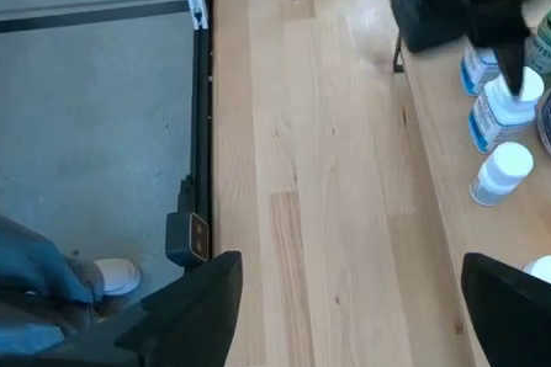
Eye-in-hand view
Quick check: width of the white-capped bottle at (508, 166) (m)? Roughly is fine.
About 0.03 m
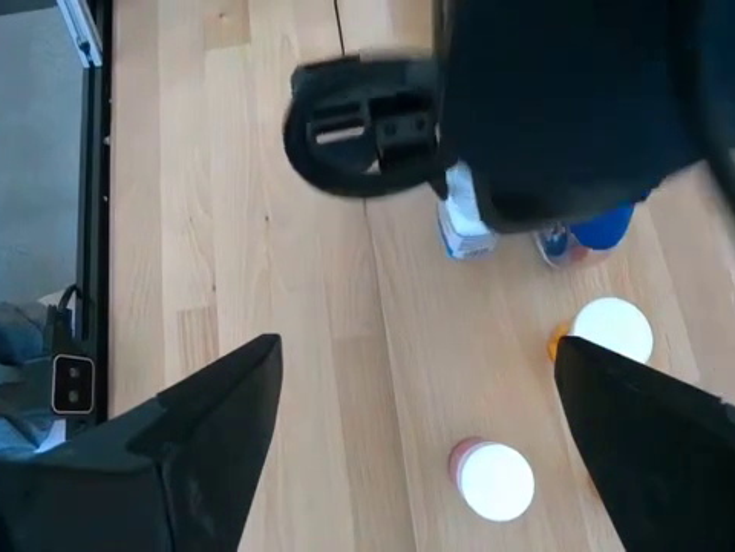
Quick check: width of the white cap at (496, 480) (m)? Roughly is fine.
About 0.04 m
